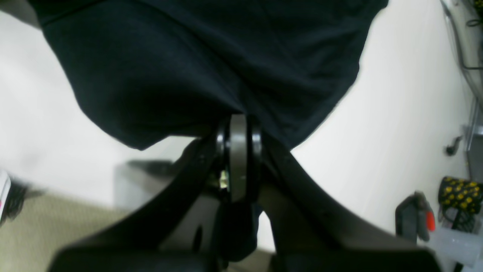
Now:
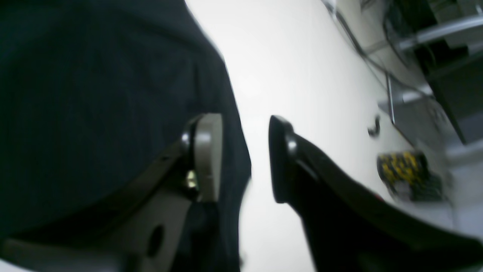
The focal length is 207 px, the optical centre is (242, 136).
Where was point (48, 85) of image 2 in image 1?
out of view
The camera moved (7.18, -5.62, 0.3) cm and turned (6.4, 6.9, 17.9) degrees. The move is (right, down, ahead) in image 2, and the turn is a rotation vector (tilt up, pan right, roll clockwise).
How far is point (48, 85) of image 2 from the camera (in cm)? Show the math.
Match in image 1: out of view, so can't triangulate
Depth by eye ~ 16.8 cm
